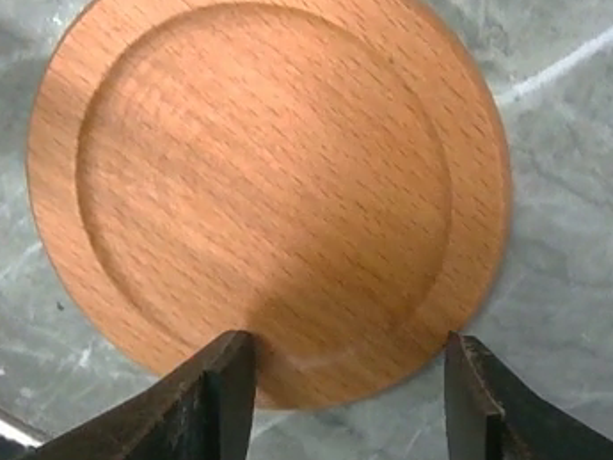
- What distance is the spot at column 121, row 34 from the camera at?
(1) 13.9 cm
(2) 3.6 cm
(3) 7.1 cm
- (1) 13.9 cm
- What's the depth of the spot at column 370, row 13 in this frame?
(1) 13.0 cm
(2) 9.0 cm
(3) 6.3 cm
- (1) 13.0 cm
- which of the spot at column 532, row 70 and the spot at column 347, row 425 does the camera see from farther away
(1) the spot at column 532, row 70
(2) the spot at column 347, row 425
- (2) the spot at column 347, row 425
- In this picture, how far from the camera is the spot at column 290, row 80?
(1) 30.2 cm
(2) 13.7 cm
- (2) 13.7 cm
